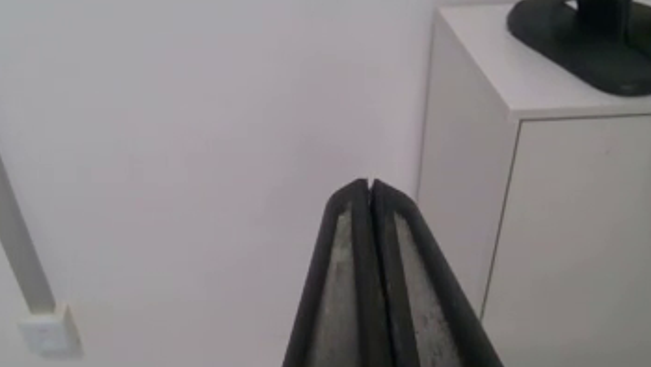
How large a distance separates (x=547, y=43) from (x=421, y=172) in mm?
271

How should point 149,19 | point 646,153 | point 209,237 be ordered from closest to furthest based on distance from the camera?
point 646,153 < point 149,19 < point 209,237

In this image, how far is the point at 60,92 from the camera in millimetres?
712

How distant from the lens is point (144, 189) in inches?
31.07

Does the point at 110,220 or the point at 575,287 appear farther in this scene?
the point at 110,220

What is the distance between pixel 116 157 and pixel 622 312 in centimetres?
61.2

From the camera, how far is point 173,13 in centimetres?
68.4

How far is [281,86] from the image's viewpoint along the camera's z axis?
29.10 inches

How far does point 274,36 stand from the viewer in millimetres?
708

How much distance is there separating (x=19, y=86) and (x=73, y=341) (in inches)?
15.85

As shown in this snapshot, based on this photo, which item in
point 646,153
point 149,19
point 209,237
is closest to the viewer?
point 646,153

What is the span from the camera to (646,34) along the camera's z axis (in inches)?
22.86

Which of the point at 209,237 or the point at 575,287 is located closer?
the point at 575,287

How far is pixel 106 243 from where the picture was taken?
2.707 ft

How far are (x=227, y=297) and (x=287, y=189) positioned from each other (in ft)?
0.680

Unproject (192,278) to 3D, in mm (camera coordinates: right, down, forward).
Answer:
(-196, 139, 871)

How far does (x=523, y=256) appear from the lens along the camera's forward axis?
0.558 metres

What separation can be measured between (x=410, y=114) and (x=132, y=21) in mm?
346

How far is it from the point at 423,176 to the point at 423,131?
0.057 m

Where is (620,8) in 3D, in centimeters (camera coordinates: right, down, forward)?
(27.2, -16.1, 57.4)

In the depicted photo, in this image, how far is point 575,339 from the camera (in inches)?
25.15

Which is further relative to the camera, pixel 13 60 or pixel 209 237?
pixel 209 237

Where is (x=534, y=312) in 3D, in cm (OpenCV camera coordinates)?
(21.0, 13.0, 60.4)
